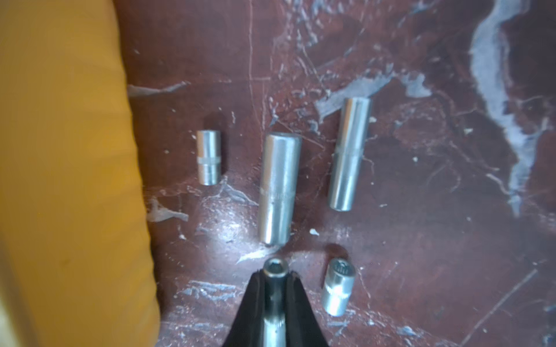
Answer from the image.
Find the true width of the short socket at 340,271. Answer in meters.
0.014 metres
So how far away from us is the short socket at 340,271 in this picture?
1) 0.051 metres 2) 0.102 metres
2
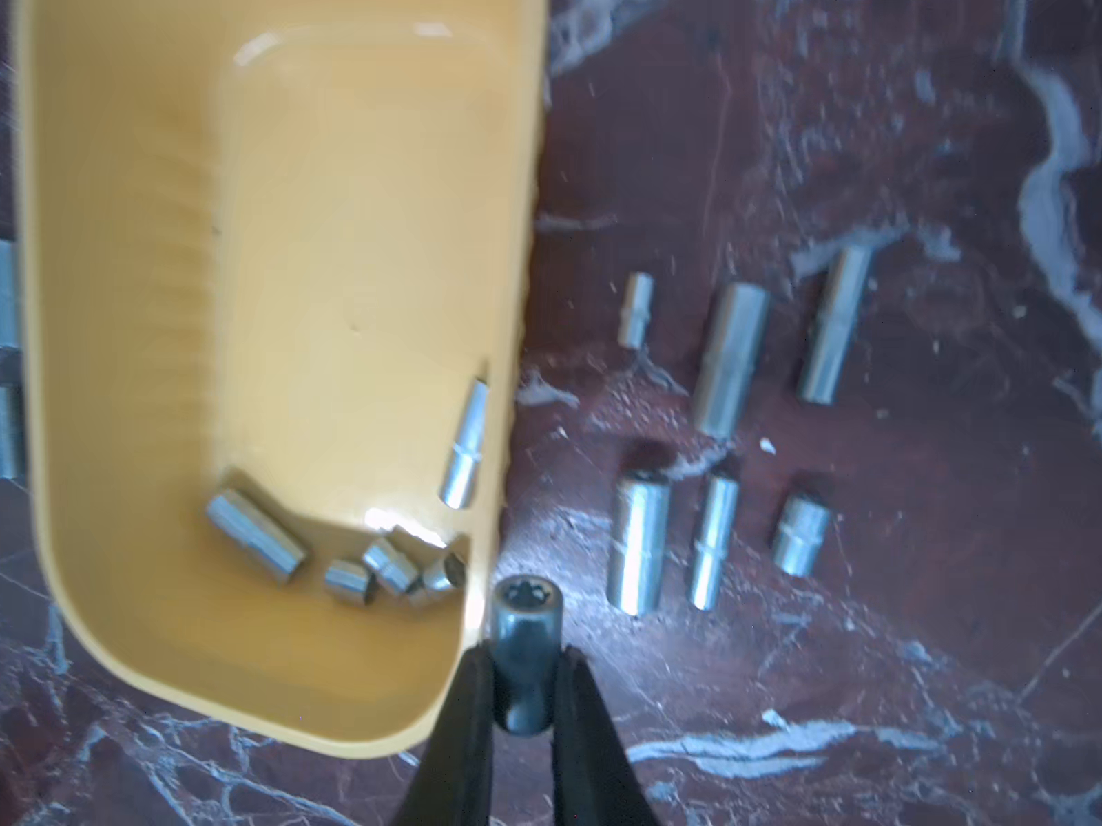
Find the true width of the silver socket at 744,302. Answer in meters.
0.017 metres
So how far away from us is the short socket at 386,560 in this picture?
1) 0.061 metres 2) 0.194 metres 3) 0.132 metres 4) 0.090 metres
2
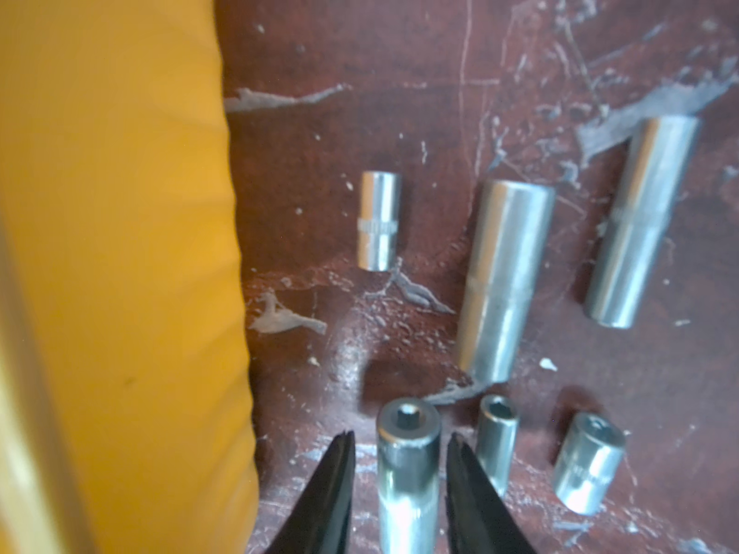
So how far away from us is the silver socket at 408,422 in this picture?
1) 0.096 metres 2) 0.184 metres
1
